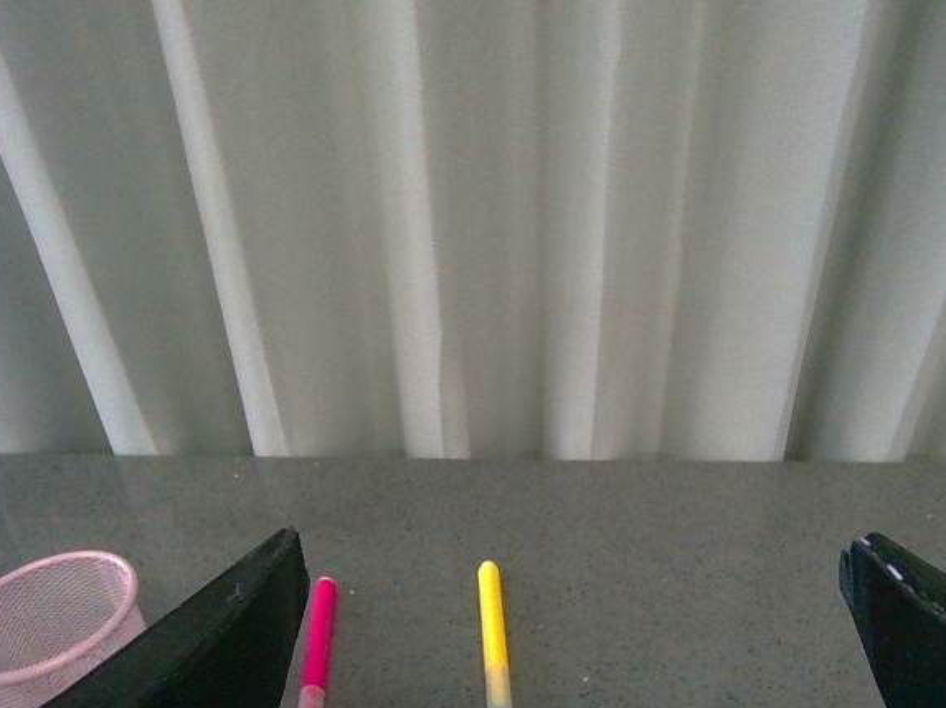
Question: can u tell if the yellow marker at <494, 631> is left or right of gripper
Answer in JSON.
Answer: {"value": "left"}

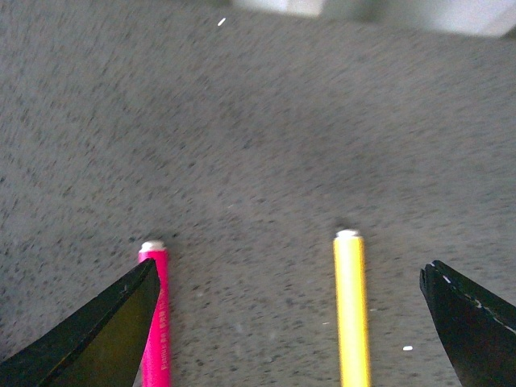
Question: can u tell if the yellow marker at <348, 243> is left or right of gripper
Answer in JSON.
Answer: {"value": "right"}

